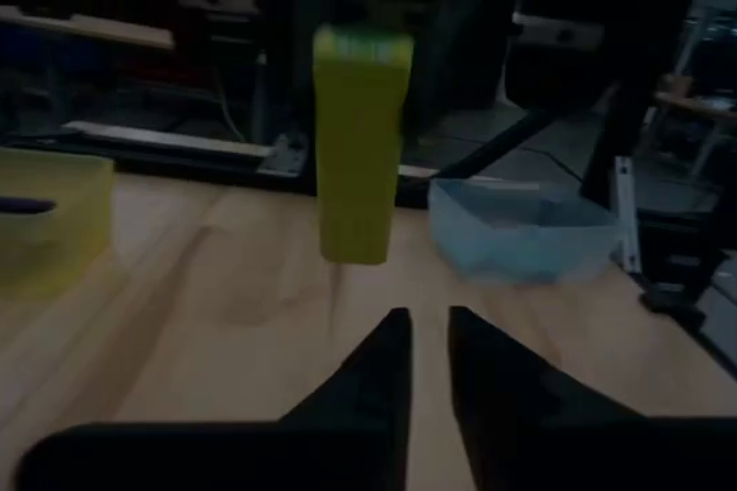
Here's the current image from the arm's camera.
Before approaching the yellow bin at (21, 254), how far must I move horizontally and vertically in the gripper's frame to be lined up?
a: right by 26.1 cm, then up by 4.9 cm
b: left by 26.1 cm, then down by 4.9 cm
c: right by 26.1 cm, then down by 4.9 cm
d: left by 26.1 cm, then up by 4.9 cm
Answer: b: left by 26.1 cm, then down by 4.9 cm
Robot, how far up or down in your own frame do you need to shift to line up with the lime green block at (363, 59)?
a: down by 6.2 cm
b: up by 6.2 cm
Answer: b: up by 6.2 cm
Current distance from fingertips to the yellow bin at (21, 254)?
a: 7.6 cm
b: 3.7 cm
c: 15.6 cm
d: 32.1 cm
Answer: d: 32.1 cm
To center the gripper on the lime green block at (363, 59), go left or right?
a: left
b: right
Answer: a: left
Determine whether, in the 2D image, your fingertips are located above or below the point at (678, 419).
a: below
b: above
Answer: b: above
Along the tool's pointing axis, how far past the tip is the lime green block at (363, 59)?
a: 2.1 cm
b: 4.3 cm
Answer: a: 2.1 cm
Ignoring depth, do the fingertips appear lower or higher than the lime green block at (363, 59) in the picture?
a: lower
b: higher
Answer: a: lower
